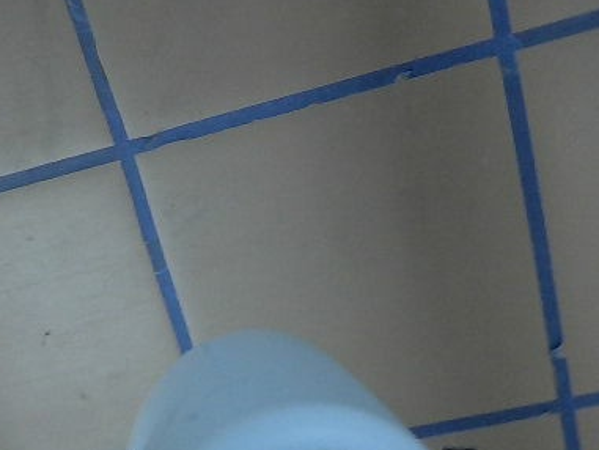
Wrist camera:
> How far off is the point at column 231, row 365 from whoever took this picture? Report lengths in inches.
Roughly 6.8 inches from the viewpoint.
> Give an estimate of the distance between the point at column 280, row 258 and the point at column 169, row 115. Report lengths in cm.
roughly 11.7 centimeters
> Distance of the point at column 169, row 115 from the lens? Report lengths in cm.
Depth: 45.3 centimeters.
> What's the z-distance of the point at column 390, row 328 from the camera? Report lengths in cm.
The point at column 390, row 328 sits about 49.2 centimeters away.
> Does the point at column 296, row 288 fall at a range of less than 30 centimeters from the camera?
No.
